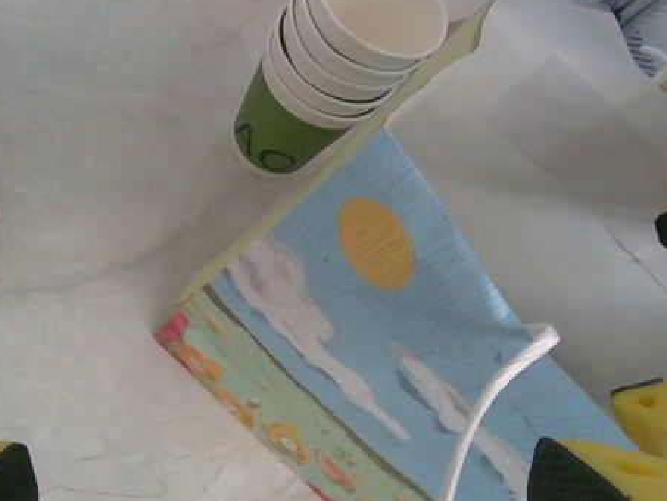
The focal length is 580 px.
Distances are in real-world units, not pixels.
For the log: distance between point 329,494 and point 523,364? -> The distance from point 329,494 to point 523,364 is 10.4 in.
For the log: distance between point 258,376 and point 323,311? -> The distance from point 258,376 to point 323,311 is 4.2 in.
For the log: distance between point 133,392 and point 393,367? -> The distance from point 133,392 to point 393,367 is 8.3 in.
